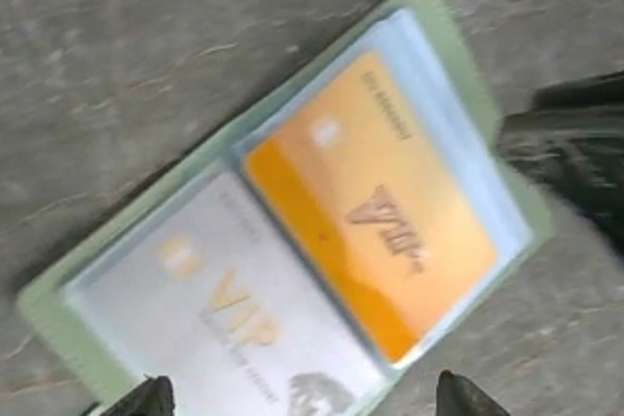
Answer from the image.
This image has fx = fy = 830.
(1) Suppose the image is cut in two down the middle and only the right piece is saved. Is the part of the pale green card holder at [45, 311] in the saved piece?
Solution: no
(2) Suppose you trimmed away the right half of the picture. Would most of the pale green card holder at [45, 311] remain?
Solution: yes
